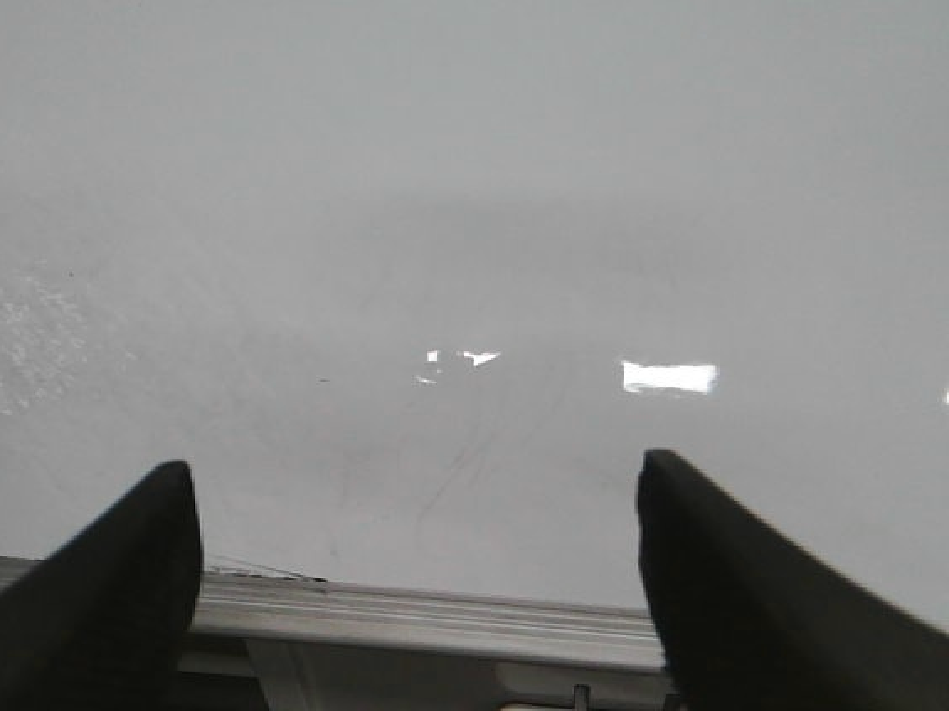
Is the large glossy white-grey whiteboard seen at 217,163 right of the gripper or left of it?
left
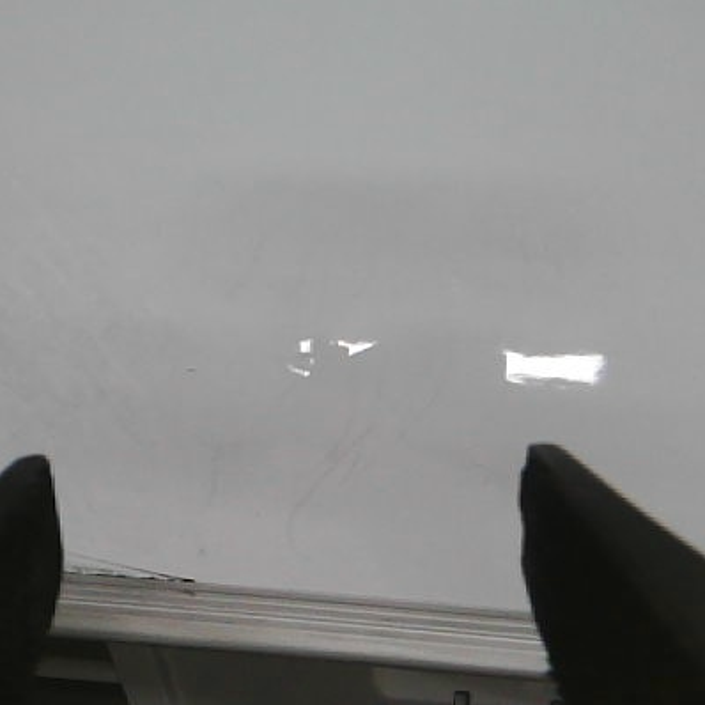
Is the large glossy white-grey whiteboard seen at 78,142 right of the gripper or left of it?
left
